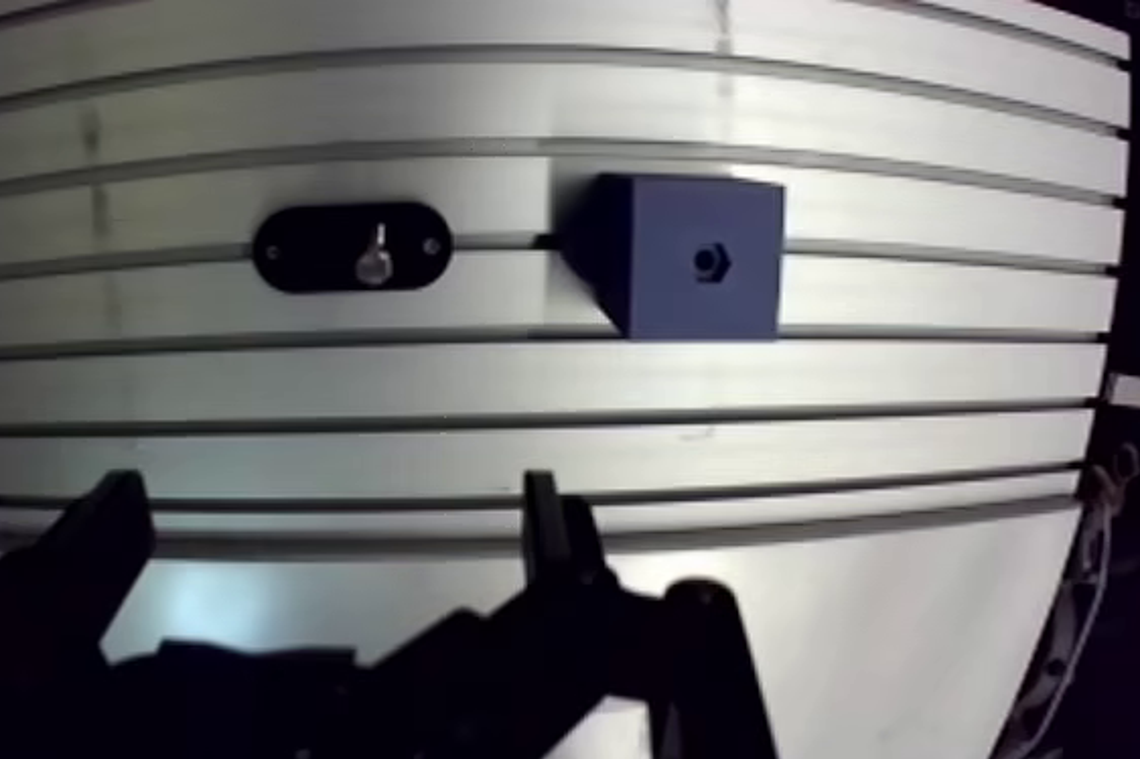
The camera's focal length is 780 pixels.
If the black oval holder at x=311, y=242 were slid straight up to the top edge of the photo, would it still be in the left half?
Yes
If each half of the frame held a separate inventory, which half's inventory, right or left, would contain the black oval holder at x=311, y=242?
Left
